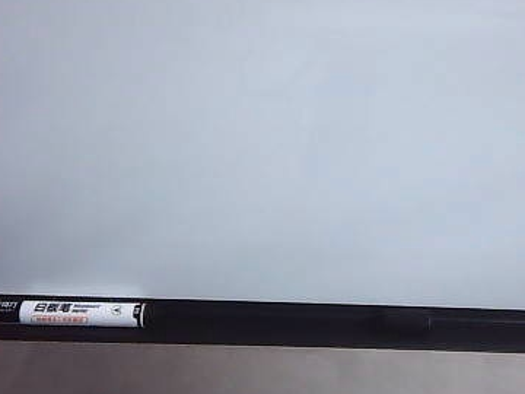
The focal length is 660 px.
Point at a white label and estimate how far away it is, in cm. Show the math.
Pixel: (104, 314)
Edges: (19, 312), (142, 315)
Size in pixels = sqrt((142 - 19)^2 + (315 - 312)^2) = 123 px
True size ≈ 7.8 cm
Distance from the camera = focal length * true size / size in pixels = 660 * 7.8 / 123 = 41.9 cm
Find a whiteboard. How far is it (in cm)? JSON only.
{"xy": [409, 78], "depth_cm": 37.0}
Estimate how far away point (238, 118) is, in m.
0.381
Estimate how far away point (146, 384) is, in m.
1.212
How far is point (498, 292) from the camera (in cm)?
45.3
